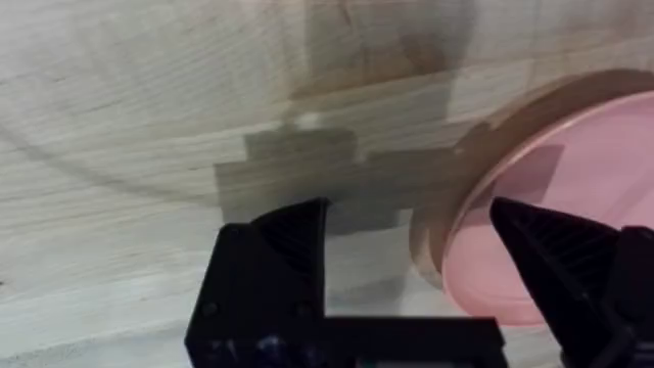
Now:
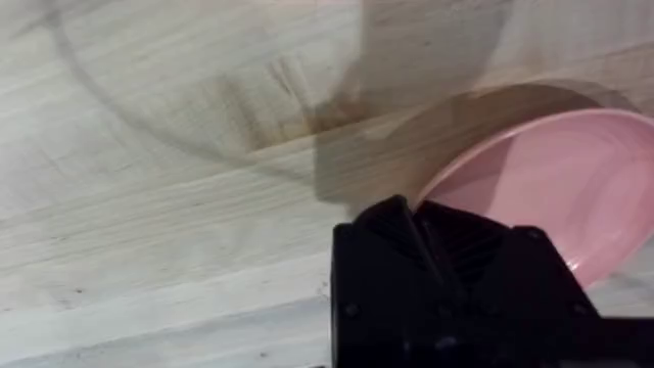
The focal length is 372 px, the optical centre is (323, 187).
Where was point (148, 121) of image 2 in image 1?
[146, 40]
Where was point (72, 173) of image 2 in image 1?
[12, 107]
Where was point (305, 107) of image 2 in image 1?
[363, 47]
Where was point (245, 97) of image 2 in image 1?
[291, 23]
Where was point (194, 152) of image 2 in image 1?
[205, 94]
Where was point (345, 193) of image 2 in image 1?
[386, 167]
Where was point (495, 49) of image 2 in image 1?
[593, 3]
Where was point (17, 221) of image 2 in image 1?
out of view
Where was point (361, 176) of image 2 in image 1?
[409, 146]
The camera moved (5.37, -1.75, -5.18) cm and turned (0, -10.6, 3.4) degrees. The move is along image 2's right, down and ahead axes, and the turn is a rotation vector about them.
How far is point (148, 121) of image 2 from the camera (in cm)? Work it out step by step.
Match in image 1: (146, 40)
Lens distortion: small
Corrected for the turn = (146, 40) rotated by (0, 10.6, -3.4) degrees = (217, 58)
Shift in x = 217 − 148 = 69 px
Pixels from centre = 217 − 323 = -106 px
Depth = (focal length × move right − pixels from centre × move ahead) ÷ shift = (372 × 5.37 − (-106) × (-5.18)) ÷ 69 = (1997.64 − 549.08) ÷ 69 = 1448.56 ÷ 69 = 21.0 cm
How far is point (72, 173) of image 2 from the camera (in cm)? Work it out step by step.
Match in image 1: (12, 107)
Lens distortion: small
Corrected for the turn = (12, 107) rotated by (0, 10.6, -3.4) degrees = (111, 131)
Shift in y = 131 − 173 = -42 px
Pixels from centre = 131 − 187 = -56 px
Depth = (focal length × move down − pixels from centre × move ahead) ÷ shift = (372 × (-1.75) − (-56) × (-5.18)) ÷ (-42) = (-651 − 290.08) ÷ (-42) = -941.08 ÷ (-42) = 22.4 cm
